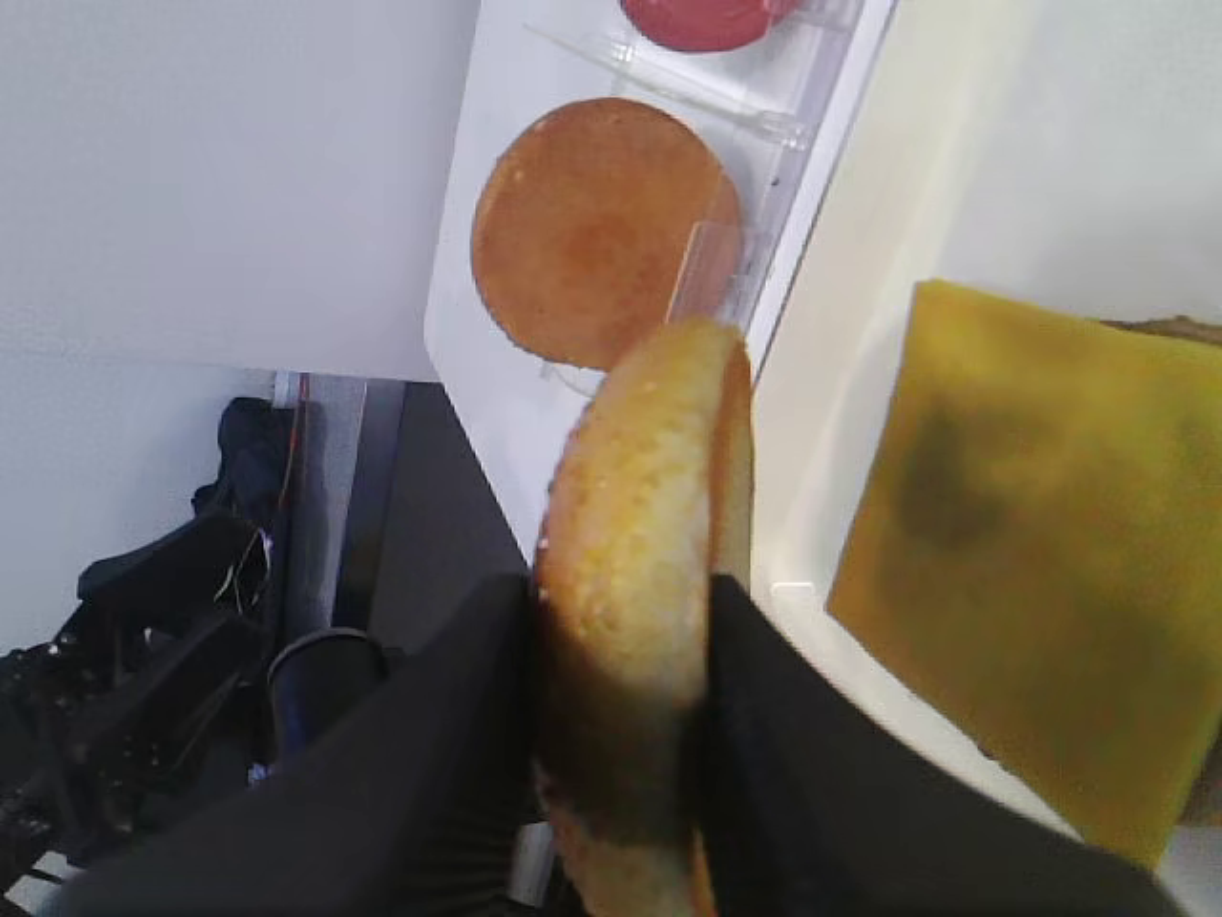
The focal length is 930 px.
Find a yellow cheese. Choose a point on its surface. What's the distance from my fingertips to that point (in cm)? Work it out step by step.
Where the fingertips would meet: pixel (612, 621), depth ≈ 12.2 cm
Yellow cheese: pixel (1028, 574), depth ≈ 17.4 cm
Forward = object depth - fingertip depth = 17.4 - 12.2 = 5.2 cm
Right of the fingertips ≈ 7.7 cm
Down from the fingertips ≈ 0.2 cm
Straight-line distance = √(forward² + right² + down²) = √(5.2² + 7.7² + 0.2²) = 9.3 cm
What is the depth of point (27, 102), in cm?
67.3
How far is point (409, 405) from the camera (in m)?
0.868
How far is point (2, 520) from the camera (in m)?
1.283
